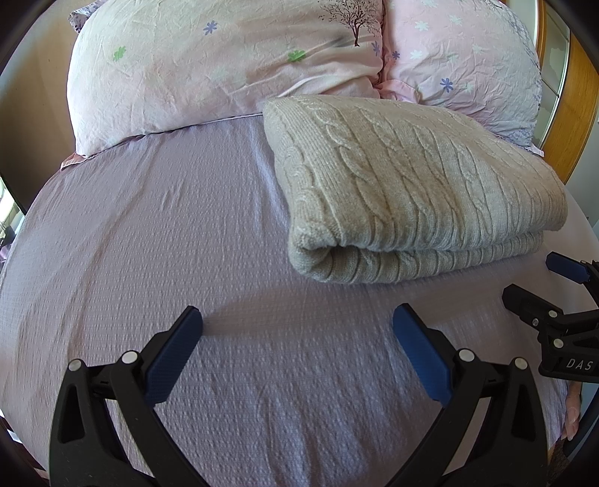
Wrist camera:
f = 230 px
Q1. is the camera less than 2 in away from the lilac textured bed sheet at <150, 232>
If something is missing from the image, reply 'null'.
A1. No

Q2. Tell me the distance between the camera and the point at <192, 233>. Report lengths in inches. Just the number.
A2. 4.6

Q3. depth of the point at <255, 264>
Report lengths in inches. Just the number.
A3. 4.1

